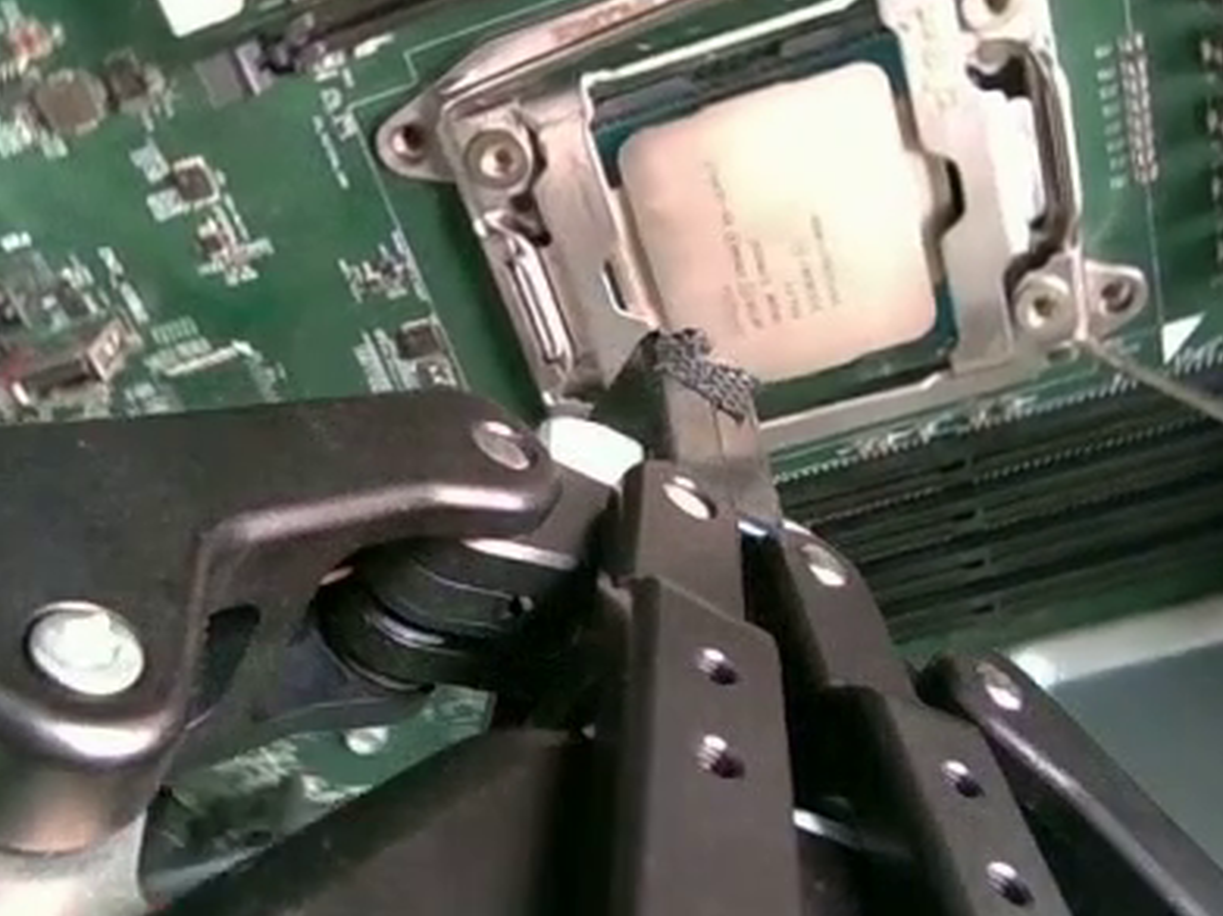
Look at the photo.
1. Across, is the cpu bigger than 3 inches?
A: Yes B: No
B
